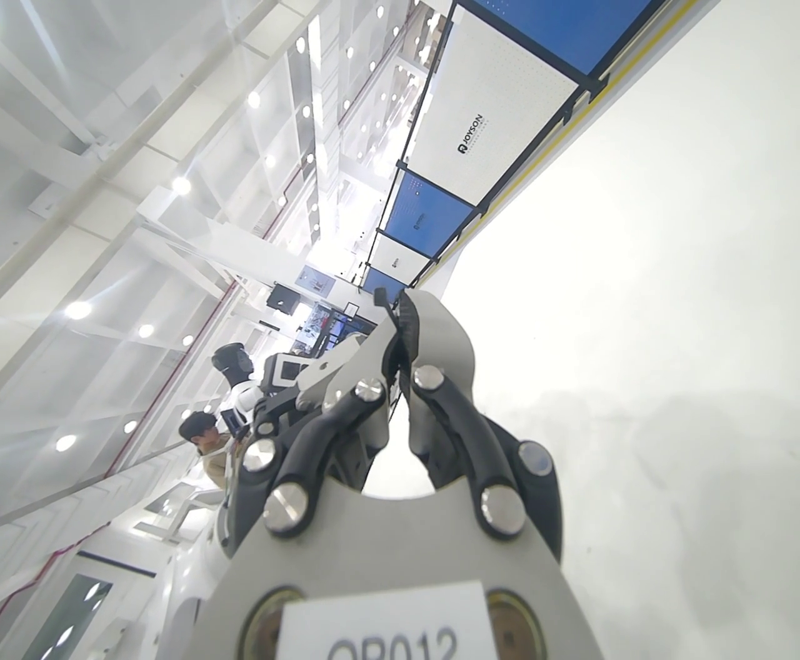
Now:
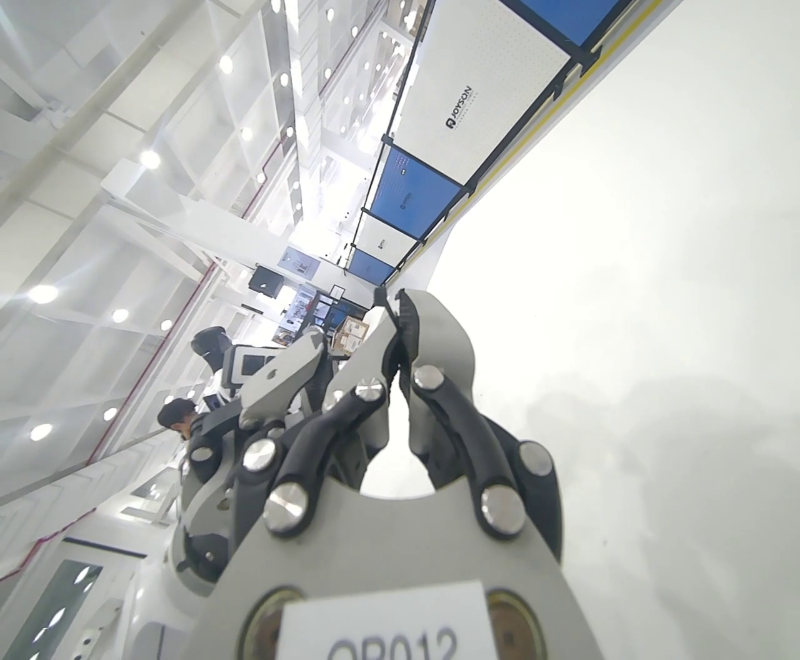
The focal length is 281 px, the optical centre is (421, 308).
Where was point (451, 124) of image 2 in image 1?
[463, 149]
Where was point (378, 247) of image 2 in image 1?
[392, 266]
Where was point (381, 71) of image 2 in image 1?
[397, 101]
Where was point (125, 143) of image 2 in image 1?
[160, 172]
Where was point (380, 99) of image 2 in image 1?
[395, 126]
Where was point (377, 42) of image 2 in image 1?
[393, 75]
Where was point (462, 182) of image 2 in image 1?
[474, 203]
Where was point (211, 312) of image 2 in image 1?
[230, 328]
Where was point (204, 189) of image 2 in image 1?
[229, 212]
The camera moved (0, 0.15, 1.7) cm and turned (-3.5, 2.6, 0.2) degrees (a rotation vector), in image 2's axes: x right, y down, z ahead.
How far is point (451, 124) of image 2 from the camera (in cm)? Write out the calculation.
Same point in image 1: (463, 149)
Lens distortion: small
With the camera's turn undone = (463, 149) rotated by (3.5, -2.6, -0.2) degrees = (451, 126)
Disparity in y = 126 - 124 = 2 px, too small to triangulate
Depth by eye: about 178.7 cm
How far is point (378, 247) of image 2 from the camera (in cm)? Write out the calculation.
Same point in image 1: (392, 266)
Lens distortion: small
With the camera's turn undone = (392, 266) rotated by (3.5, -2.6, -0.2) degrees = (378, 248)
Disparity in y = 248 - 247 = 1 px, too small to triangulate
Depth by eye: about 324.5 cm
